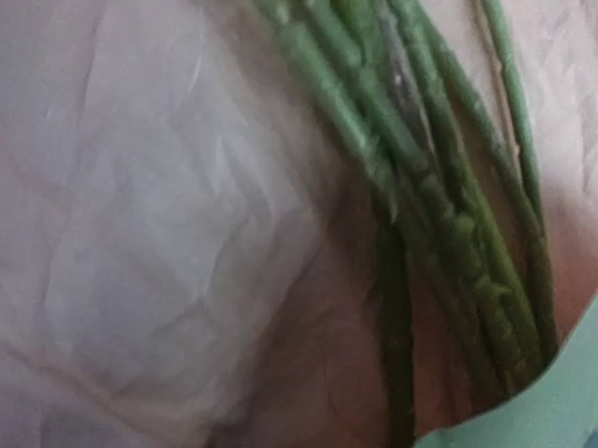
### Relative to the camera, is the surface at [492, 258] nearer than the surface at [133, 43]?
No

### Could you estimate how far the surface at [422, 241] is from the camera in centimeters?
Maybe 8.7 centimeters.

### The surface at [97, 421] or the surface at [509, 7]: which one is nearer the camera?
The surface at [97, 421], by the look of it.

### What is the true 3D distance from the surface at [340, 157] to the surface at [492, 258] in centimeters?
I'd say 4.8 centimeters.

